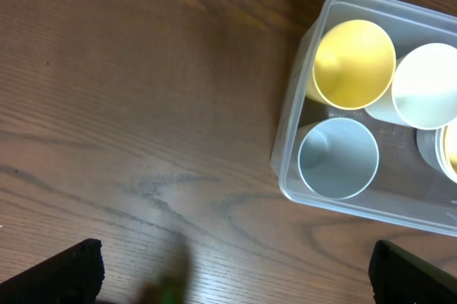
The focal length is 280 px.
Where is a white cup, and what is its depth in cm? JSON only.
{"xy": [423, 102], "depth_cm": 26.9}
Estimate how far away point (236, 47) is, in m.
0.320
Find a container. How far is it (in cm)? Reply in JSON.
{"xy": [412, 198], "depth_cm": 36.1}
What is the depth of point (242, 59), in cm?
32.2
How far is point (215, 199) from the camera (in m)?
0.342
